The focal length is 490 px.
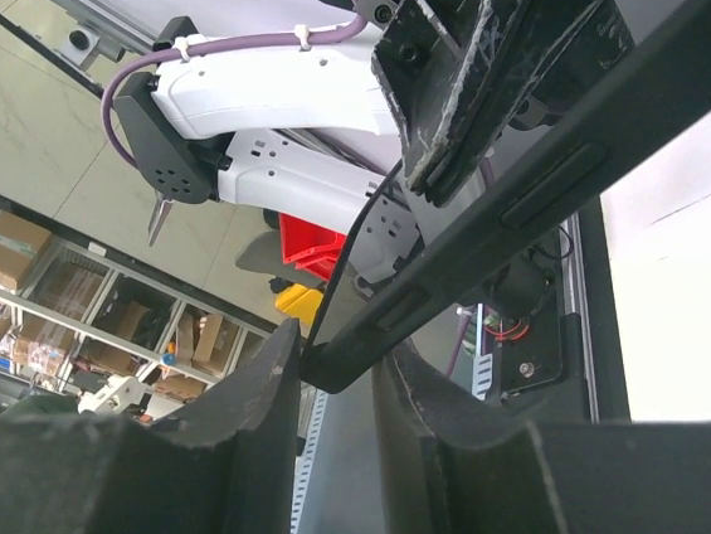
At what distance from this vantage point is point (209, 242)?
9.125 ft

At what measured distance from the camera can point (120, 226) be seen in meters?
2.552

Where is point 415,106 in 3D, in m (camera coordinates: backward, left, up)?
(-0.136, -0.017, 0.044)

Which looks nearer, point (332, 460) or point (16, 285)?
point (332, 460)

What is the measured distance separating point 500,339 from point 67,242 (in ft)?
8.332

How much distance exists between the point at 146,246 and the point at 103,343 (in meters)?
0.556

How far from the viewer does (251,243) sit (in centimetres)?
207.6

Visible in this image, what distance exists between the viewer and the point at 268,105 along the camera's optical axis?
1.069ft

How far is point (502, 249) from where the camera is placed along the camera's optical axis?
77 mm

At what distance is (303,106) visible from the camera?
31.9 cm

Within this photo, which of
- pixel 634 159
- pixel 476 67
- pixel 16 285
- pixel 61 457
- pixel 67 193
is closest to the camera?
pixel 61 457

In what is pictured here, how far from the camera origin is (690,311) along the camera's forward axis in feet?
1.207

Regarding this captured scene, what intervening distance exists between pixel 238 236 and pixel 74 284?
0.900 meters

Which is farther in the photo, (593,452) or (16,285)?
(16,285)

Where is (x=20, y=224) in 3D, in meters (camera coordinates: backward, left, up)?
(-2.303, 1.613, 0.204)

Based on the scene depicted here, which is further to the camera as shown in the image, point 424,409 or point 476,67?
point 476,67

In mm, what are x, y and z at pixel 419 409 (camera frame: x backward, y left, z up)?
(-80, -10, -23)

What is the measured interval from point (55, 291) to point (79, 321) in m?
0.209

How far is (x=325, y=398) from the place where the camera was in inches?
31.88

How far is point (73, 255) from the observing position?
251.7cm

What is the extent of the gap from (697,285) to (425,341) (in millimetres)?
327

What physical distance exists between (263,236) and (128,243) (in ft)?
3.145

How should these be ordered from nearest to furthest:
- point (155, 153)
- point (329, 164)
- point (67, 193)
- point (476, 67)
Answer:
point (476, 67) → point (155, 153) → point (329, 164) → point (67, 193)
